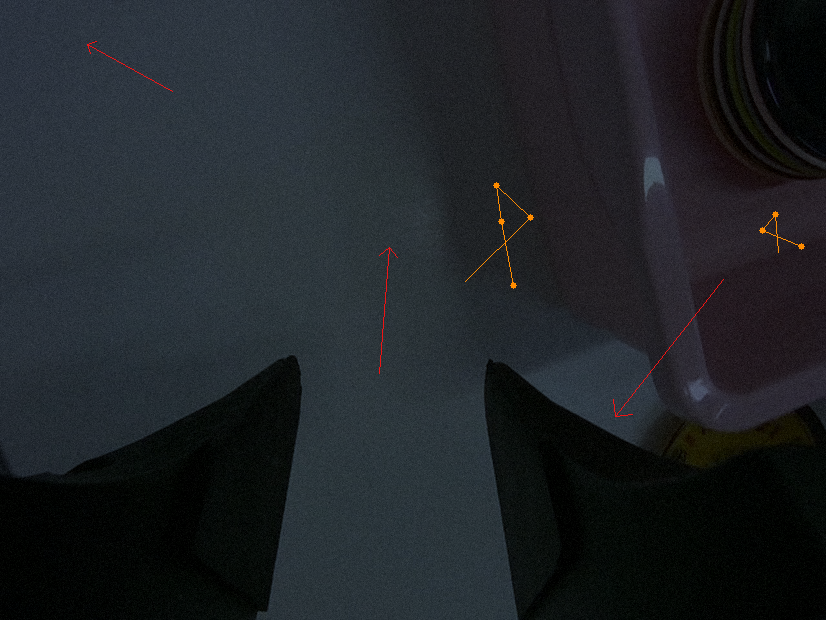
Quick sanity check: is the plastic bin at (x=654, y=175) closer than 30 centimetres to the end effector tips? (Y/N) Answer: Y.
